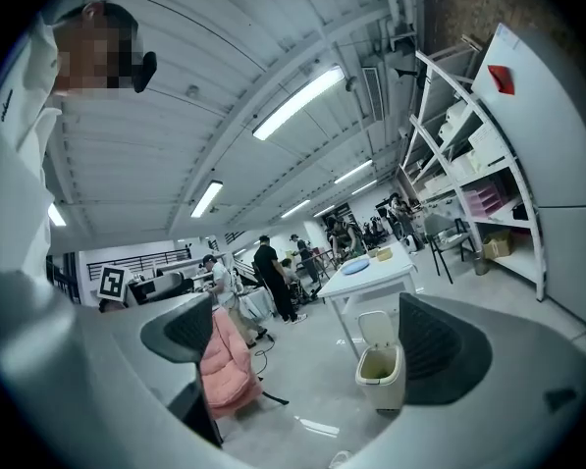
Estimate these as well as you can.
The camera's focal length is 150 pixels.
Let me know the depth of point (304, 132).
231 cm.
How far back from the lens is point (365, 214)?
463 cm.
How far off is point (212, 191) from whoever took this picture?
235 cm.
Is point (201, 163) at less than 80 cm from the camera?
No.
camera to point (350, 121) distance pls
228 cm.
